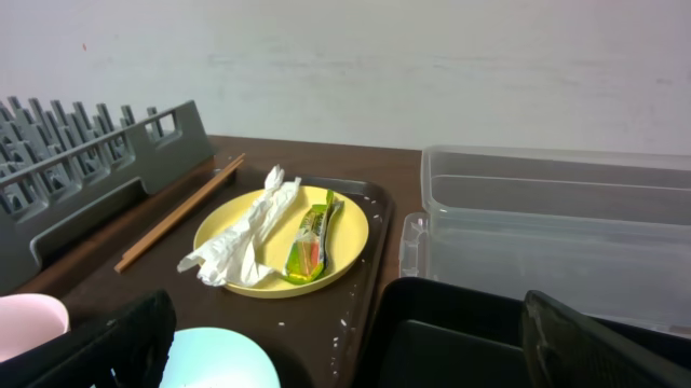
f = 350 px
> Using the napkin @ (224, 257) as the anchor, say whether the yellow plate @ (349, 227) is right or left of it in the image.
right
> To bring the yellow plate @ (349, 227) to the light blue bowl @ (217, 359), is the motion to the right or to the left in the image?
left
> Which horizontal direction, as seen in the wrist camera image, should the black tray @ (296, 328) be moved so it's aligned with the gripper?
right
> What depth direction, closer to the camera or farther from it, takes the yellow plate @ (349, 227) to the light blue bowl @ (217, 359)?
closer
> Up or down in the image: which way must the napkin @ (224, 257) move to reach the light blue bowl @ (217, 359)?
down
